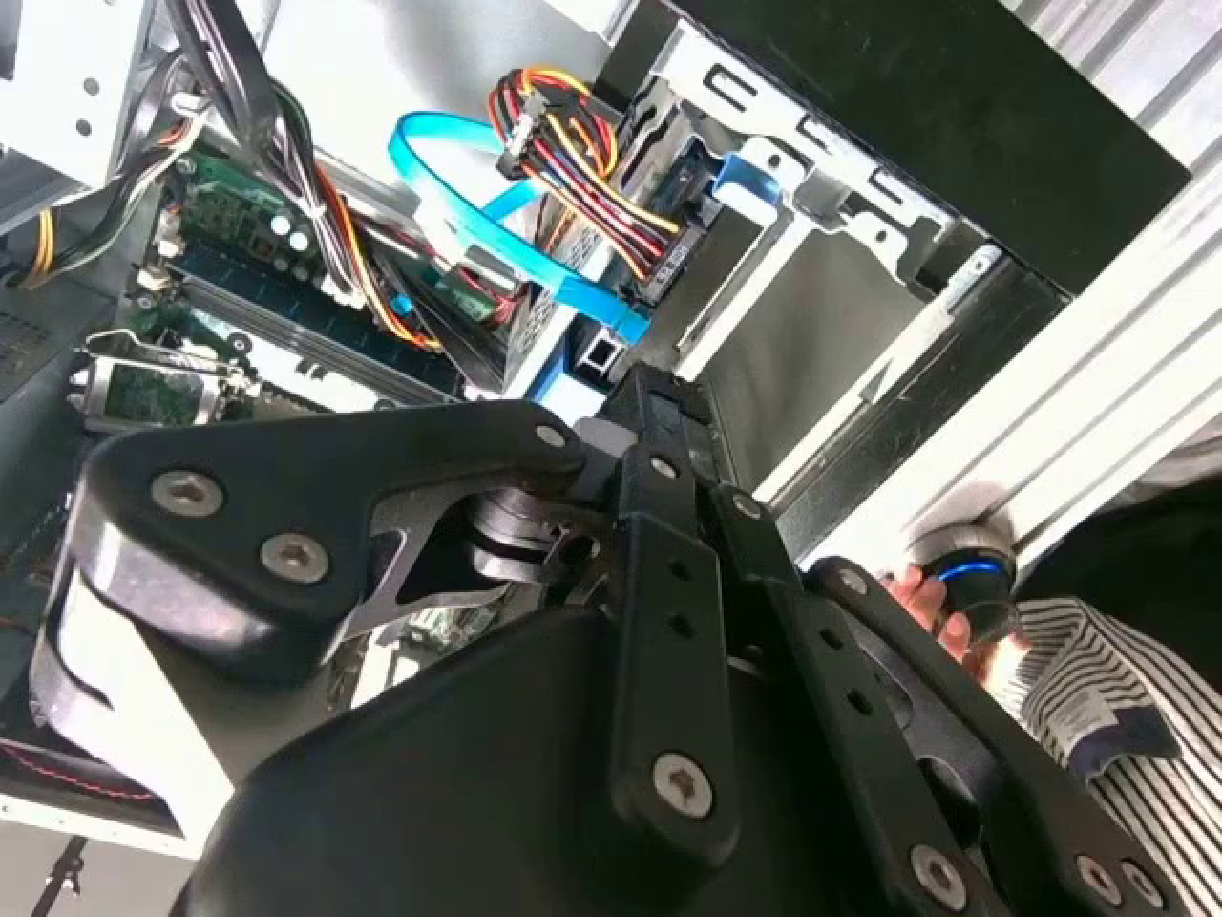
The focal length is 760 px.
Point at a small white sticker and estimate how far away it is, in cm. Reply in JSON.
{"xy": [1083, 715], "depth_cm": 71.2}
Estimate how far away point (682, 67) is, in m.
0.161
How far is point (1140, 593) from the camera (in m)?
0.738
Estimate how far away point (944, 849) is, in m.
0.069
